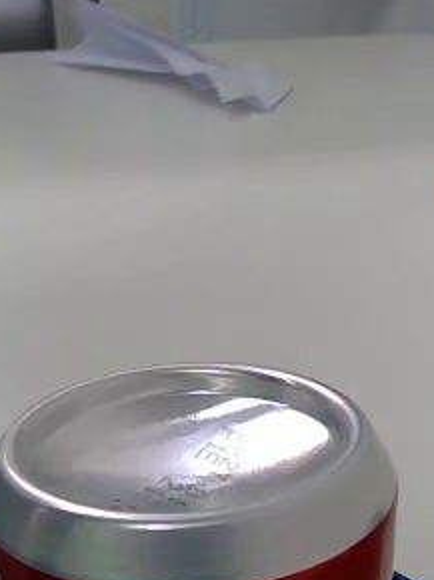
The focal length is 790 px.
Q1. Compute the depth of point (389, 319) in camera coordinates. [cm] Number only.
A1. 45.8

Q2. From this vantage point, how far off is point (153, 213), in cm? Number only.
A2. 52.9

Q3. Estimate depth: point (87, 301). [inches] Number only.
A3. 18.0

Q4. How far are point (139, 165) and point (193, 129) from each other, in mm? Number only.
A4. 67

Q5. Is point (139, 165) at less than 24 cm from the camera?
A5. No

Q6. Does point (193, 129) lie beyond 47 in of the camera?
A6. No

